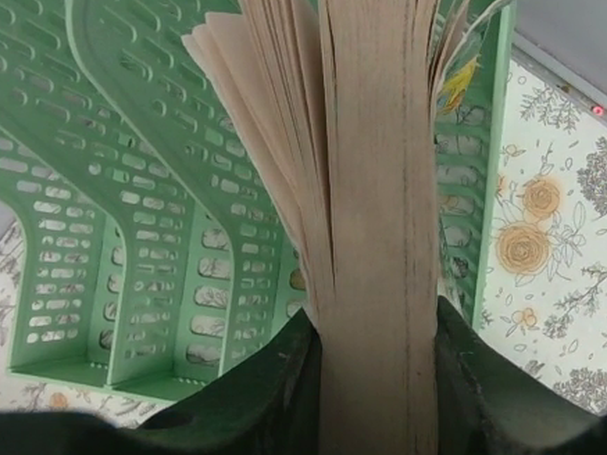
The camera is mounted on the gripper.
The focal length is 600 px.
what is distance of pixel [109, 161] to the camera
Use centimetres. 39.5
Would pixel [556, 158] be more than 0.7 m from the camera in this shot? Nope.
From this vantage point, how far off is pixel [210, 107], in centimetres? 34.6
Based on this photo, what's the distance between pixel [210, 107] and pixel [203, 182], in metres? 0.042
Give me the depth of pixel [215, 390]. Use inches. 3.5
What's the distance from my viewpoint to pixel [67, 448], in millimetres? 35
